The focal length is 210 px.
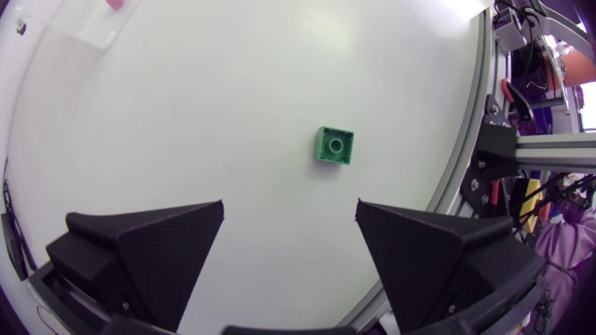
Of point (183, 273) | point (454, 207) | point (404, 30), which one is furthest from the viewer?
point (404, 30)

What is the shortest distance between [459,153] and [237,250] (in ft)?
0.991

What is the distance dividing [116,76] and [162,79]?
82 mm

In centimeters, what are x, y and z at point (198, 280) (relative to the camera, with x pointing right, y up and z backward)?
(-10.9, -15.5, -20.2)

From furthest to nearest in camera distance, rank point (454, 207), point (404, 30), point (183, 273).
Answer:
1. point (404, 30)
2. point (454, 207)
3. point (183, 273)

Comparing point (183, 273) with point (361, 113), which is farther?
point (361, 113)

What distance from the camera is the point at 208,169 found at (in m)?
0.205

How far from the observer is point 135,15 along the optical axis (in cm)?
19.5

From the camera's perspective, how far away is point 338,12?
217 mm

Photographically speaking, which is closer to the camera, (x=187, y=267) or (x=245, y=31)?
(x=187, y=267)

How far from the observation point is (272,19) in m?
0.210

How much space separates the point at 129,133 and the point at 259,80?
16.6 cm

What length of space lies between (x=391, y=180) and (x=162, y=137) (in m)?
0.261

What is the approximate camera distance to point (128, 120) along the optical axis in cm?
19.7

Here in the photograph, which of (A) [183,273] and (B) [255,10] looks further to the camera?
(B) [255,10]

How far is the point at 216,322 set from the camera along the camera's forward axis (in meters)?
0.203

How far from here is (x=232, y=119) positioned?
207mm

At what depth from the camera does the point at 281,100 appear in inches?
8.31

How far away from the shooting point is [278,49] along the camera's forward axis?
0.211 meters

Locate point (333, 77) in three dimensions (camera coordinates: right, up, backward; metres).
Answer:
(0.048, 0.080, -0.216)

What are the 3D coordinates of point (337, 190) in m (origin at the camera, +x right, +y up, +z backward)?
(0.051, -0.041, -0.215)

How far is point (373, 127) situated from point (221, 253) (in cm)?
21.9

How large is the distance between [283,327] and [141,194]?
0.247 metres
